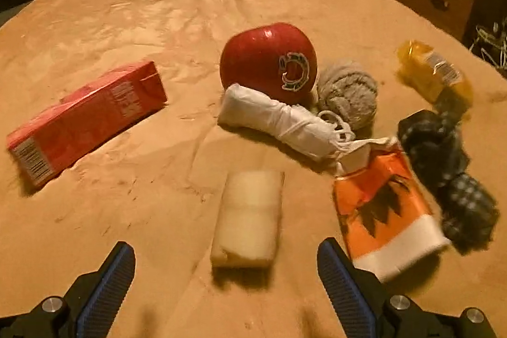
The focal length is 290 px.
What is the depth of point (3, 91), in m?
0.297
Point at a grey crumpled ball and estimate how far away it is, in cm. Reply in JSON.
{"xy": [348, 92], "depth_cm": 19.8}
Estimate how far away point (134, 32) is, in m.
0.389
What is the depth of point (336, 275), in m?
0.093
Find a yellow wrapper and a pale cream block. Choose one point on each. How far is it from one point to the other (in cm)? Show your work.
Yellow wrapper: pixel (433, 76), depth ≈ 23.2 cm
Pale cream block: pixel (250, 219), depth ≈ 14.3 cm
Offset across the image ≈ 23.8 cm
Depth offset = 23.2 - 14.3 = 8.9 cm
Total distance = √(offset across the image² + depth offset²) = √(23.8² + 8.9²) = 25.4 cm
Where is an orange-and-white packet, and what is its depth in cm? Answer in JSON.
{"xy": [384, 210], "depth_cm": 13.8}
